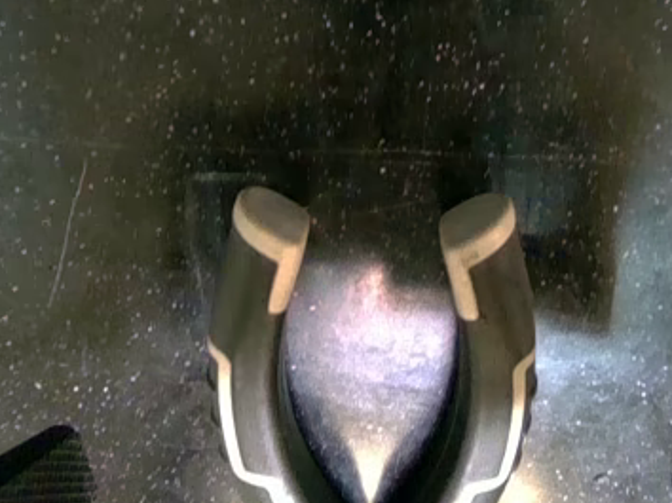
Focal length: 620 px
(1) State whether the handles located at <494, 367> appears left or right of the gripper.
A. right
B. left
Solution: A
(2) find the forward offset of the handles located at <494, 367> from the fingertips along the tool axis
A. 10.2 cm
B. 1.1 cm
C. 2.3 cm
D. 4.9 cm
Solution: B
